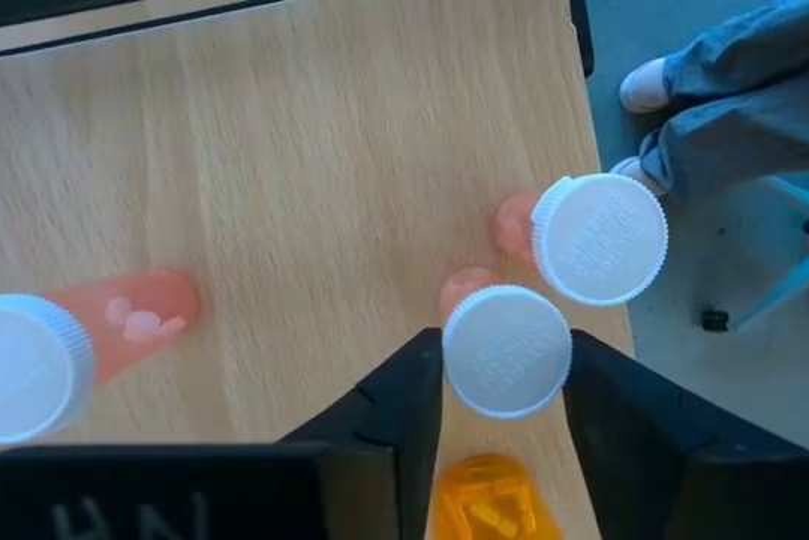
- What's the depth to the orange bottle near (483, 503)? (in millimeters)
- 154 mm
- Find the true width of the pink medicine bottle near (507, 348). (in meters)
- 0.026 m
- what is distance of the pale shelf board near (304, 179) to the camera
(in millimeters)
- 145 mm
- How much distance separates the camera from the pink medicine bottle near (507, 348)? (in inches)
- 3.8 in
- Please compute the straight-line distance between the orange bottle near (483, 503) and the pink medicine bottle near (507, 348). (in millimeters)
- 82 mm
